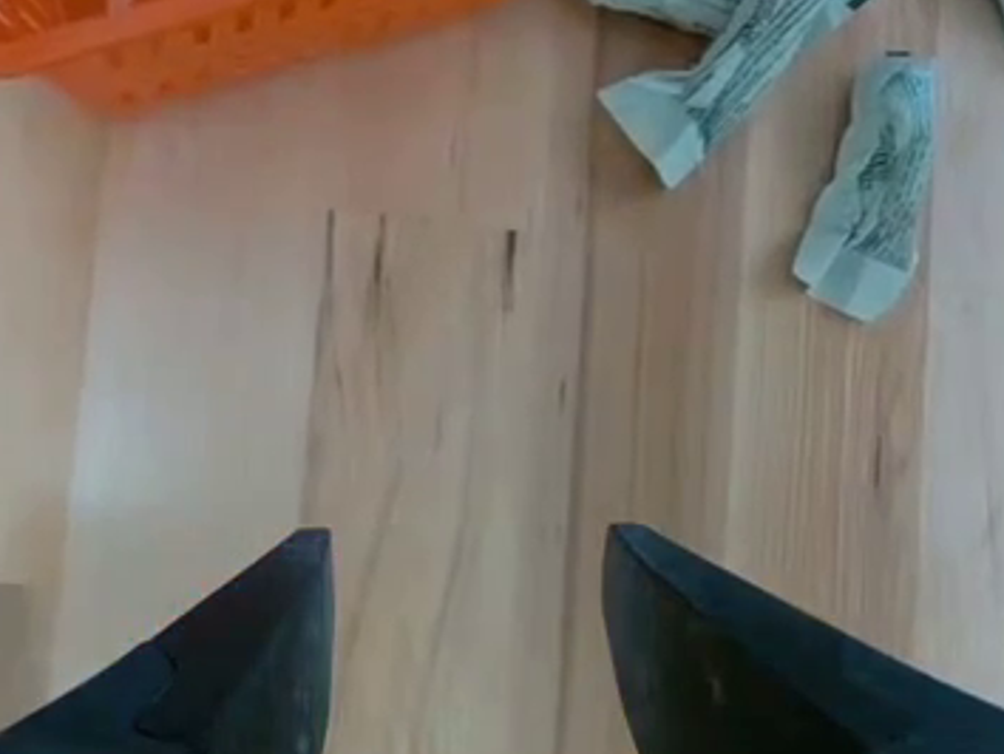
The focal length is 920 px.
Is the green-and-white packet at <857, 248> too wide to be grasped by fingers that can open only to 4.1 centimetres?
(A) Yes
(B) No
B
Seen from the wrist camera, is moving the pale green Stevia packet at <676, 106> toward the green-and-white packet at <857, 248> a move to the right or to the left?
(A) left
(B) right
B
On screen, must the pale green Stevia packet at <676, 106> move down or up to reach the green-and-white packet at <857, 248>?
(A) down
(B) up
A
